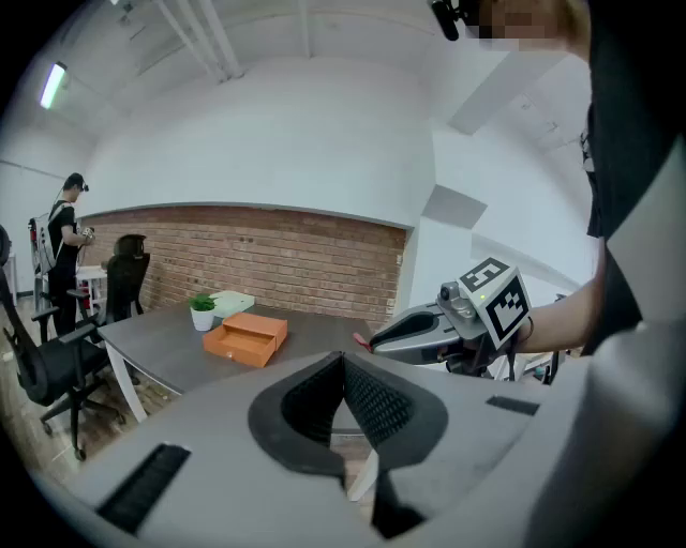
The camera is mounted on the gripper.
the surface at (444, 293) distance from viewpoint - 19.9 cm
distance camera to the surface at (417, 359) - 15.9 cm
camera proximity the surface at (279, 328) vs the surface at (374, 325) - the surface at (279, 328)
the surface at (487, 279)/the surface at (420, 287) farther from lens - the surface at (420, 287)
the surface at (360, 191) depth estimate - 93.6 cm
